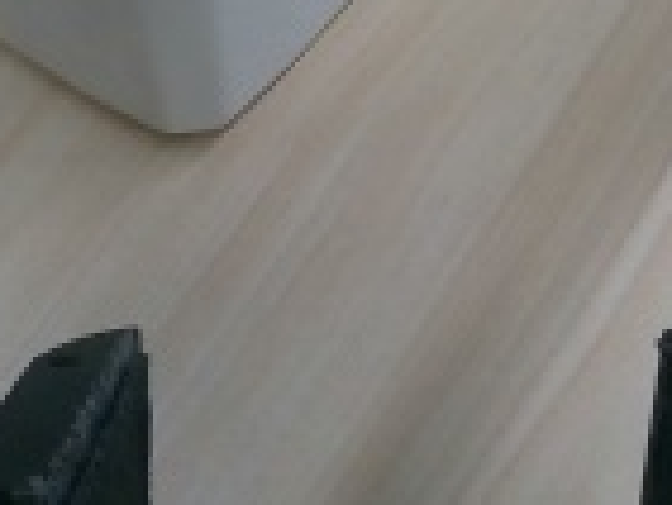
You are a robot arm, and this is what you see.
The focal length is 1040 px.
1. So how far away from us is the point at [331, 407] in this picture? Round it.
Approx. 18 cm
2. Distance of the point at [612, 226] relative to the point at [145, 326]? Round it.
Approx. 9 cm
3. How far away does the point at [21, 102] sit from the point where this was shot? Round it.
Approx. 20 cm
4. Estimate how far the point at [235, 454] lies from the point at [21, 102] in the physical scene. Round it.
Approx. 8 cm
